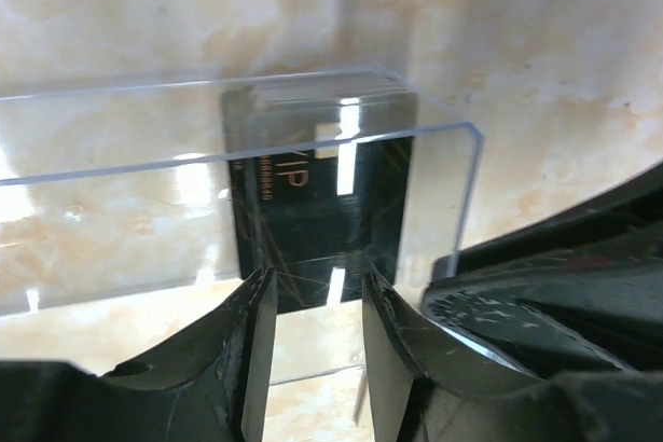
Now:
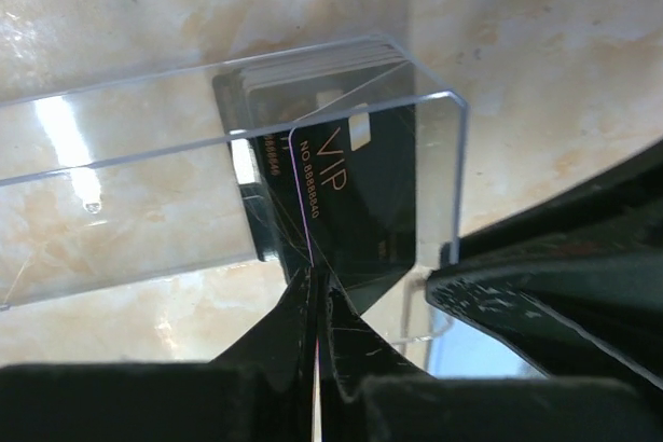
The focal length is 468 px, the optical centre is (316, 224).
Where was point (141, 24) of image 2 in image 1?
[165, 34]
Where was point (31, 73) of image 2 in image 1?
[39, 69]
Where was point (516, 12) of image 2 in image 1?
[503, 65]
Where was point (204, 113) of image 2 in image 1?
[209, 128]
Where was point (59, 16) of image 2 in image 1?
[82, 15]
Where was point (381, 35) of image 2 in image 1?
[388, 72]
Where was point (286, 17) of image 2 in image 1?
[306, 45]
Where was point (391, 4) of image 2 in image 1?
[401, 46]
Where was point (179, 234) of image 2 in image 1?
[165, 249]
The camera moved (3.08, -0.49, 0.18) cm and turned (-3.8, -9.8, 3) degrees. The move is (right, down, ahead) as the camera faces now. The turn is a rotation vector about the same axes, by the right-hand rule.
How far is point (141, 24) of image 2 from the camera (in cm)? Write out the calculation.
Match in image 1: (165, 34)
Lens distortion: small
Without the rotation = (165, 34) rotated by (3.8, 9.8, -3) degrees = (236, 12)
Disparity in x = 236 - 141 = 95 px
Pixels from centre = 236 - 316 = -80 px
Depth = (focal length * move right - pixels from centre * move ahead) / disparity = (468 * 3.08 - (-80) * 0.18) / 95 = (1441.44 - (-14.4)) / 95 = 1455.84 / 95 = 15.3 cm
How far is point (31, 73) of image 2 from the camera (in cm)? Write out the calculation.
Match in image 1: (39, 69)
Lens distortion: small
Without the rotation = (39, 69) rotated by (3.8, 9.8, -3) degrees = (126, 60)
Disparity in x = 126 - 31 = 95 px
Pixels from centre = 126 - 316 = -190 px
Depth = (focal length * move right - pixels from centre * move ahead) / disparity = (468 * 3.08 - (-190) * 0.18) / 95 = (1441.44 - (-34.2)) / 95 = 1475.64 / 95 = 15.5 cm
